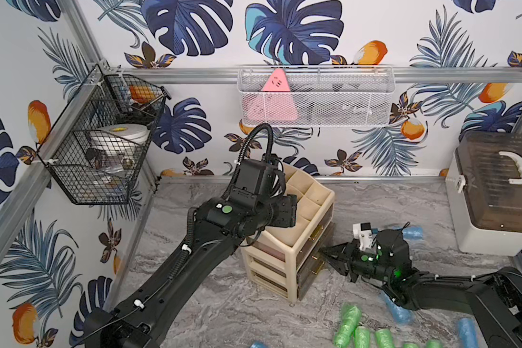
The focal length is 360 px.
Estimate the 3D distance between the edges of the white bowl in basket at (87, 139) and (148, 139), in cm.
12.9
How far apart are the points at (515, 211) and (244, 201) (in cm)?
75.5
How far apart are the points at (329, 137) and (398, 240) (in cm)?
53.7
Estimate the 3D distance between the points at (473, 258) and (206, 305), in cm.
77.4
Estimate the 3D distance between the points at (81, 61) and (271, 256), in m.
0.686
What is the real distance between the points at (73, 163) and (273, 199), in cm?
48.0
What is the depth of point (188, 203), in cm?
118.2
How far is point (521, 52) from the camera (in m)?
0.928
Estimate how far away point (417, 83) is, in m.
1.004
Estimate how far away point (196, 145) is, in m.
1.187
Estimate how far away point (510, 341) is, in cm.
48.2
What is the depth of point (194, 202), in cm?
117.9
